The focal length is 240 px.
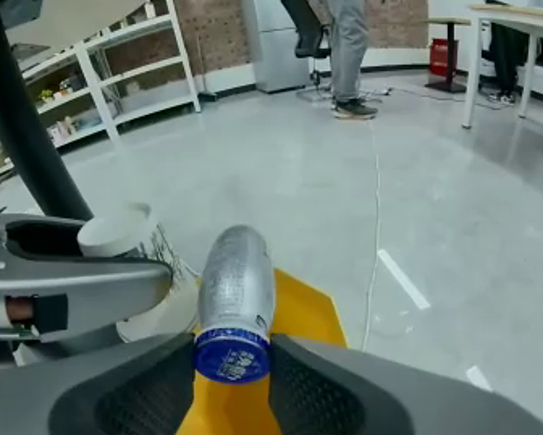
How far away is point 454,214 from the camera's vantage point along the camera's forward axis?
0.770 m

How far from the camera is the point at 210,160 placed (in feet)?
4.366

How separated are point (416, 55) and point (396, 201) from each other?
401.7 cm

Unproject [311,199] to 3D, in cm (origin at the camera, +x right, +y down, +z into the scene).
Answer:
(15.0, -6.7, 93.2)

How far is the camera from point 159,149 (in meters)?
1.637

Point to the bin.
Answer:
(307, 308)

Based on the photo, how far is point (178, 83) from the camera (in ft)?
8.673

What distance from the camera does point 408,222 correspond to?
0.771 m

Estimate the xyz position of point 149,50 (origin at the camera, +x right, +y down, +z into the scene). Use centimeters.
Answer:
(-138.1, -198.5, 233.4)

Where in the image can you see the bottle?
(238, 287)

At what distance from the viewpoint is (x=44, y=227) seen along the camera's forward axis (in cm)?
12.6

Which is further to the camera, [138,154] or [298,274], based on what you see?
[138,154]

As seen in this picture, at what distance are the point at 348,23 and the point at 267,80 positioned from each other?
1361mm

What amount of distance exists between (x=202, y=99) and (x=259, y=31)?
1.034 meters

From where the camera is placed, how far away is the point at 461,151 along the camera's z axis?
3.661 feet

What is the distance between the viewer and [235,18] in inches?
96.03

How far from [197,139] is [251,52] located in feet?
5.727

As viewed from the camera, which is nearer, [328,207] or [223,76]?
[328,207]

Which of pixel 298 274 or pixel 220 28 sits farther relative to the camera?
pixel 220 28
